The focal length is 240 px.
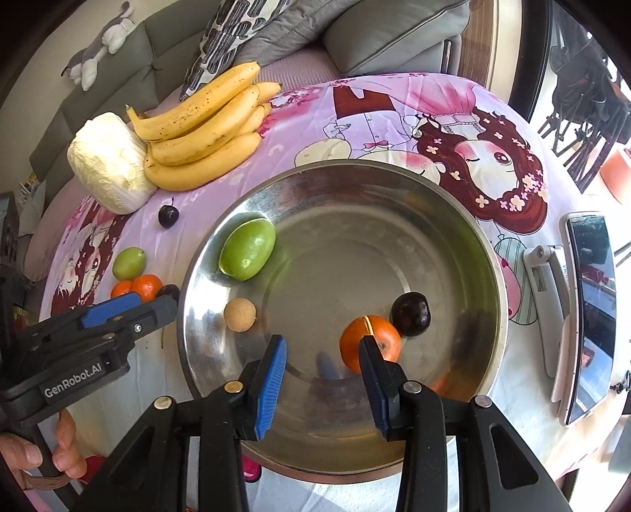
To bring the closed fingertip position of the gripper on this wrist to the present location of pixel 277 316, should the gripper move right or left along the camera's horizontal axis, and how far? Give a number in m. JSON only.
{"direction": "left", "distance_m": 0.034}

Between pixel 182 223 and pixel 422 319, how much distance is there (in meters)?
0.268

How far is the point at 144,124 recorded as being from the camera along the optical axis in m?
0.199

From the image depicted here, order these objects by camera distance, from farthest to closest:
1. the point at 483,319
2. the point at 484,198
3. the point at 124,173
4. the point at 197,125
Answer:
the point at 197,125 → the point at 124,173 → the point at 484,198 → the point at 483,319

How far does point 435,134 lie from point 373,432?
0.967 feet

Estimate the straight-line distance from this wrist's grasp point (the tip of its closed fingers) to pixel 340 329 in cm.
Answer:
4.5

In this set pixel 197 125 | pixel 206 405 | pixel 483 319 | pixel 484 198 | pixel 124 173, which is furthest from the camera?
pixel 197 125

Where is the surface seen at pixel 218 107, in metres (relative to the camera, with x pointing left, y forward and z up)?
(0.126, 0.226, 0.212)

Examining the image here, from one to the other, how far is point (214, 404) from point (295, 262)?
14.5cm

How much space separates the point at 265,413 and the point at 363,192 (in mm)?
180

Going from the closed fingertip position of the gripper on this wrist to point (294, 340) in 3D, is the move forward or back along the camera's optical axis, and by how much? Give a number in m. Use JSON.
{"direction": "forward", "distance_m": 0.046}

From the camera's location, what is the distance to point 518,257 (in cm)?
15.6

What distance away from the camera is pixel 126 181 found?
0.683 ft

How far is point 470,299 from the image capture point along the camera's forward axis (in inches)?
5.74

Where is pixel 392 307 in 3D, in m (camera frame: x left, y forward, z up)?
(-0.050, 0.160, -0.020)

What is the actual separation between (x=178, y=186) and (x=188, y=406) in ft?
0.956

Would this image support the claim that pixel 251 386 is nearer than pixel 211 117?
Yes

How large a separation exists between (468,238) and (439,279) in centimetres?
3.8

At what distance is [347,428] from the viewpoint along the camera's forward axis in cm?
14.2

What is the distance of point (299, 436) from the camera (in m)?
0.140

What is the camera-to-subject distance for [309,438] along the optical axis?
0.140 metres

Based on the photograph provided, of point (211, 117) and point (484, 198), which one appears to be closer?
point (484, 198)

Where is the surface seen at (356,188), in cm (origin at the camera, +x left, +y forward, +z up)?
(-3.1, 19.5, 7.6)

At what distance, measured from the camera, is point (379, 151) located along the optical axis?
0.218 meters

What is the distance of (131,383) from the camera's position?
185 millimetres

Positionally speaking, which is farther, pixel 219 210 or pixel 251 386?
pixel 219 210

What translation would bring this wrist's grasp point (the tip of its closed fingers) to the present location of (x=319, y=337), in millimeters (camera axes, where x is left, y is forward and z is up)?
(1, 44, -7)
